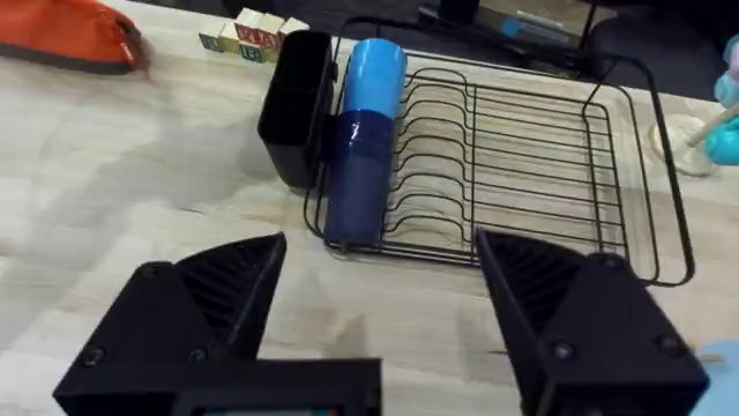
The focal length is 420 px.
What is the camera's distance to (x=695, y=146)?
1.938ft

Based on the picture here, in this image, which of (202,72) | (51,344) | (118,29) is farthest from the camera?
(202,72)

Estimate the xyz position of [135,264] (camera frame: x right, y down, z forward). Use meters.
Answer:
(-0.271, 0.071, 0.479)

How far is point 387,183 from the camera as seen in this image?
0.471 metres

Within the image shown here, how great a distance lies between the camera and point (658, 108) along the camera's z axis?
0.519m

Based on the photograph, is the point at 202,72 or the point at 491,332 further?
the point at 202,72

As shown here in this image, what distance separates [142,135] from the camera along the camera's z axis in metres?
0.548

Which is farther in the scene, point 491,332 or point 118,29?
point 118,29

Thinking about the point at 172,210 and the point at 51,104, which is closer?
the point at 172,210

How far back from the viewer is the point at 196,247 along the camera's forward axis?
0.491 metres

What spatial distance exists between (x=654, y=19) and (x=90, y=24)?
151.2cm

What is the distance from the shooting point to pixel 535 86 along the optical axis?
0.631 metres

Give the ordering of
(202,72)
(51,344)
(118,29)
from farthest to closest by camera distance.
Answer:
(202,72) → (118,29) → (51,344)

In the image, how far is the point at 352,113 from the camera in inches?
18.69

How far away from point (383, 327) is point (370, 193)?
150 millimetres

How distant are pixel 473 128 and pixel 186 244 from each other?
0.400m

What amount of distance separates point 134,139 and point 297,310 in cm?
31.0

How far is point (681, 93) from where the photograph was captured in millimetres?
1202

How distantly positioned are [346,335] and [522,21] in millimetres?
1680

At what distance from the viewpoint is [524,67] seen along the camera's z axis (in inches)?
68.47

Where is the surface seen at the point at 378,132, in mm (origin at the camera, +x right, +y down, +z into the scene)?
(4, -77, 470)

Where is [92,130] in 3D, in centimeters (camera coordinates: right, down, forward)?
(-36.4, -9.3, 54.6)

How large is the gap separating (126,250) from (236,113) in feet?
0.717
